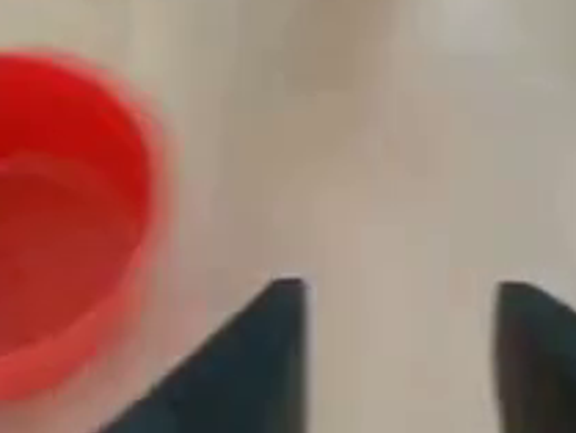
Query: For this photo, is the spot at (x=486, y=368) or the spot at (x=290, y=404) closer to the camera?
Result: The spot at (x=290, y=404)
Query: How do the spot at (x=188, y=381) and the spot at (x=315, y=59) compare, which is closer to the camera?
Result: The spot at (x=188, y=381)
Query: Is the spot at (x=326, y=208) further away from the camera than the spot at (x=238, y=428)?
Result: Yes
